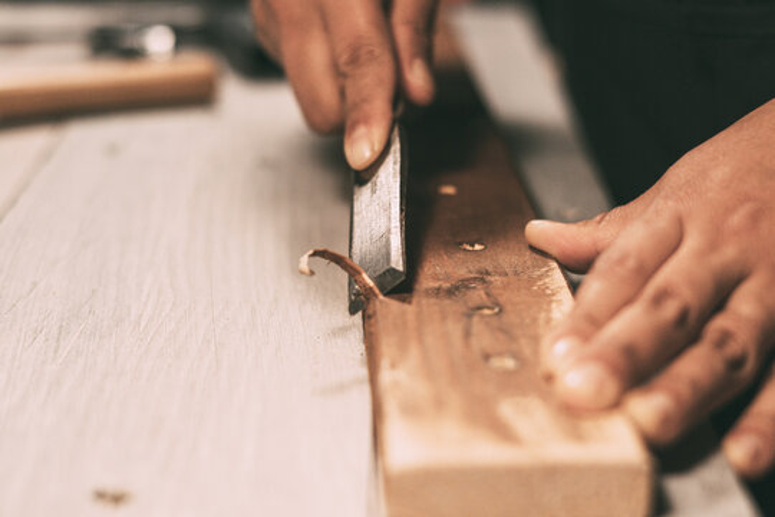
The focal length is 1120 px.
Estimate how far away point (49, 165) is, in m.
0.590
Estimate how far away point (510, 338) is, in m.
0.388
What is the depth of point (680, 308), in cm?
38.5
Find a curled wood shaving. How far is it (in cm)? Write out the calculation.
Location: (348, 269)
Edges: (304, 253), (382, 295)
Size in pixels = √((382 − 304)² + (295 − 253)²) = 89 px
Real size ≈ 3.3 cm
Distance from the camera = focal length × real size ÷ size in pixels = 1120 × 3.3 ÷ 89 = 41.5 cm
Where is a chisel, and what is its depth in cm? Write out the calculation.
Location: (379, 219)
Edges: (360, 309), (395, 124)
Size in pixels = √((395 − 360)² + (309 − 124)²) = 188 px
Real size ≈ 7.5 cm
Distance from the camera = focal length × real size ÷ size in pixels = 1120 × 7.5 ÷ 188 = 44.7 cm
